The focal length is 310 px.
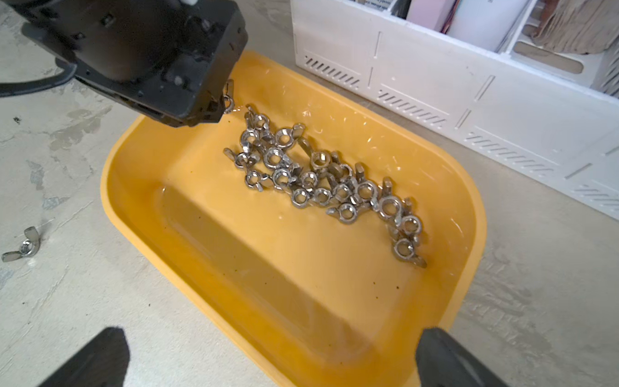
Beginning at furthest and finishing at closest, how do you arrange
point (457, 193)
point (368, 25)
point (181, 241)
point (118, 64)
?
point (181, 241), point (368, 25), point (457, 193), point (118, 64)

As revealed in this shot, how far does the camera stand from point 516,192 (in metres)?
0.275

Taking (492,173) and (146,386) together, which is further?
(492,173)

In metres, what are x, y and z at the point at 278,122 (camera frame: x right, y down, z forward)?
(-0.031, -0.063, 0.290)

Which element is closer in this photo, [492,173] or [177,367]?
[177,367]

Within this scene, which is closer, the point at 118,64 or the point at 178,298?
the point at 118,64

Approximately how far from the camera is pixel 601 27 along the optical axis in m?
0.283

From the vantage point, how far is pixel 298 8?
10.16 inches

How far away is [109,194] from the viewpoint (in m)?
0.208

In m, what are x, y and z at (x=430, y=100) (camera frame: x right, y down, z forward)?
(0.096, -0.072, 0.265)

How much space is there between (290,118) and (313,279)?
131 mm

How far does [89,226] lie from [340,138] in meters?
0.242

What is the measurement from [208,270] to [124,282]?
0.076 metres

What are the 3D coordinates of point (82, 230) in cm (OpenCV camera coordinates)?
(-21.4, 3.2, 26.9)

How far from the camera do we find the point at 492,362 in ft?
0.768

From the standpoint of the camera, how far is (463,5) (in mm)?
265

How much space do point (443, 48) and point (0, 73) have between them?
500 mm

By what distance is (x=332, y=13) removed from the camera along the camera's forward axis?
9.59 inches

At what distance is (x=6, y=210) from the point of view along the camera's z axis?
0.276 m

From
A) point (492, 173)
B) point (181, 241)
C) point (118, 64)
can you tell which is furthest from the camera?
point (492, 173)

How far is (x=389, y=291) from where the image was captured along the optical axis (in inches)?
9.85

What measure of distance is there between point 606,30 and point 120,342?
0.398 m

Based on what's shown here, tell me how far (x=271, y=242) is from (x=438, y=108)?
17.3 cm
